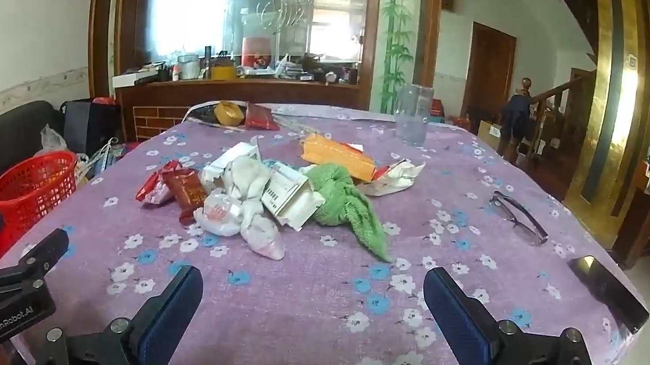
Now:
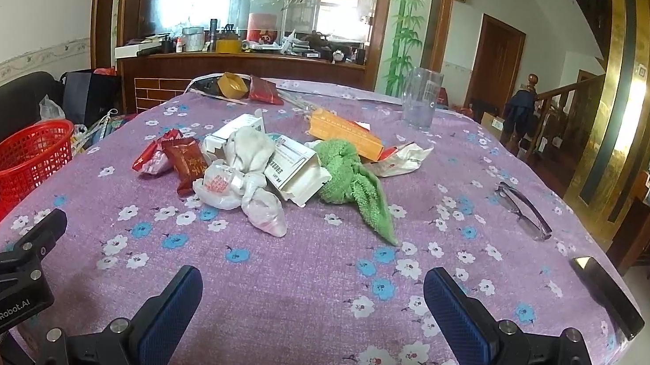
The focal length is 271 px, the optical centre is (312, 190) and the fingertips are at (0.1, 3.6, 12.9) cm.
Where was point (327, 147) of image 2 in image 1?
[320, 172]
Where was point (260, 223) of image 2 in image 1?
[259, 248]
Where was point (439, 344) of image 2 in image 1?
[432, 353]
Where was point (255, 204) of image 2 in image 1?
[254, 230]
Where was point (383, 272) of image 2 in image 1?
[378, 288]
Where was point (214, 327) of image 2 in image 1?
[218, 345]
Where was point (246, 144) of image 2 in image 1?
[242, 173]
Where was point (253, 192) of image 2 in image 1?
[251, 219]
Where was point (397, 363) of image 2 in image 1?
out of view
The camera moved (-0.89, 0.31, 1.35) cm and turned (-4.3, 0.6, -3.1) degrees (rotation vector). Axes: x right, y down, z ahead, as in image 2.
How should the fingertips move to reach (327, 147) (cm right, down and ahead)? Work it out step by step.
Match in image 1: (320, 172)
Lens distortion: small
Corrected for the turn = (320, 172) rotated by (4.3, -0.6, 3.1) degrees = (319, 152)
Disparity in x = 319 - 327 = -8 px, too small to triangulate
Estimated depth ≈ 27.9 cm
Right of the camera = (x - centre x) · depth / focal length = (327 - 312) · 27.9 / 271 = 1.5 cm
Down from the camera = (y - centre y) · depth / focal length = (147 - 190) · 27.9 / 271 = -4.4 cm
Offset = (right, down, depth) - fingertips = (1.5, -4.4, 27.9) - (0.1, 3.6, 12.9) = (1.4, -8.0, 15.0) cm
Is that point where the fingertips would close? no
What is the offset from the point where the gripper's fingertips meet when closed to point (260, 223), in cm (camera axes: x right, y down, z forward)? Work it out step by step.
Match in image 1: (259, 248)
Lens distortion: small
Corrected for the turn = (259, 248) rotated by (4.3, -0.6, 3.1) degrees = (254, 224)
Disparity in x = 254 - 260 = -6 px, too small to triangulate
Estimated depth ≈ 23.1 cm
Right of the camera = (x - centre x) · depth / focal length = (260 - 312) · 23.1 / 271 = -4.4 cm
Down from the camera = (y - centre y) · depth / focal length = (223 - 190) · 23.1 / 271 = 2.8 cm
Offset = (right, down, depth) - fingertips = (-4.4, 2.8, 23.1) - (0.1, 3.6, 12.9) = (-4.5, -0.8, 10.2) cm
Is that point where the fingertips would close? no
